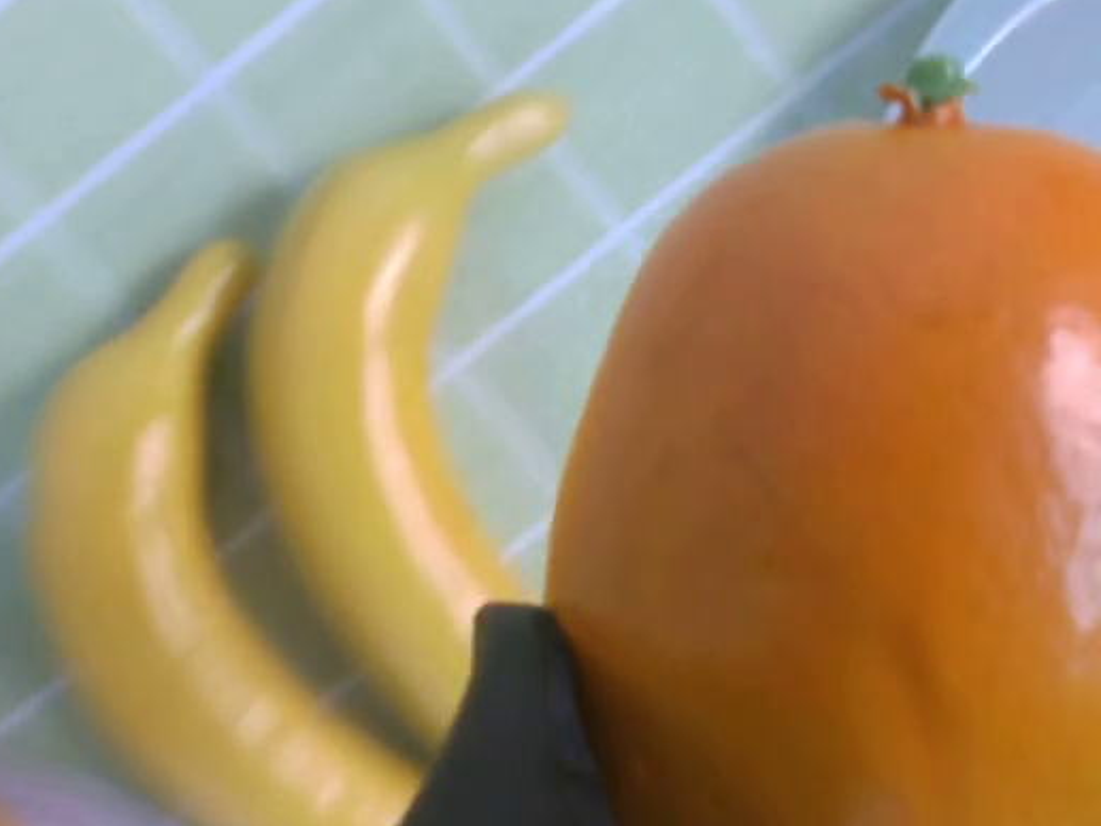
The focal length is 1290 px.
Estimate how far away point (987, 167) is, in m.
0.089
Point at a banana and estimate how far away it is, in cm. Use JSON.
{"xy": [388, 541], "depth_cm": 27.0}
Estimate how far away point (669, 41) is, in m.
0.308
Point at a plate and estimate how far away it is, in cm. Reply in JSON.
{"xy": [1023, 26], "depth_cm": 29.6}
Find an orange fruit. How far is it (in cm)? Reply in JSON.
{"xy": [825, 573], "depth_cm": 8.5}
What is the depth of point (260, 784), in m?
0.267
